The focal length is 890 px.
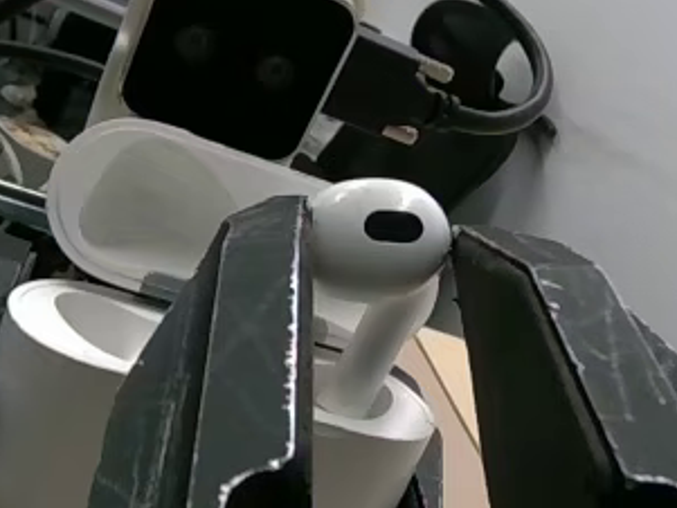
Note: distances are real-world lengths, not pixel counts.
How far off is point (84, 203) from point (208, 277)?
0.076 m

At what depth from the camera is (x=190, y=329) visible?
71 millimetres

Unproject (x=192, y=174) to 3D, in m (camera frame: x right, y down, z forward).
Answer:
(-0.026, -0.014, 0.156)

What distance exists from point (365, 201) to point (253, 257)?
2.8 centimetres

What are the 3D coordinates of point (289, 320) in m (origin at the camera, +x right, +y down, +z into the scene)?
(-0.004, 0.005, 0.071)

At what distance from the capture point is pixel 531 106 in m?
0.223

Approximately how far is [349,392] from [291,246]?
0.047 metres

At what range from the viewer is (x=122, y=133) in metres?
0.152

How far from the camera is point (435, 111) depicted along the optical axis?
199 mm

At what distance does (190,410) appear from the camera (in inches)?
2.50

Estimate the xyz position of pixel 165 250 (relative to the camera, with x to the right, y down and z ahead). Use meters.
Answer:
(-0.029, -0.001, 0.151)

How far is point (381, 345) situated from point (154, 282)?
0.047 m

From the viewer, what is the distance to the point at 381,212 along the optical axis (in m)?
0.103

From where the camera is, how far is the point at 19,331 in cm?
11.3

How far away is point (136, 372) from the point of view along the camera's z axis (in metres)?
0.070

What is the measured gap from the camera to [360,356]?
0.120 m
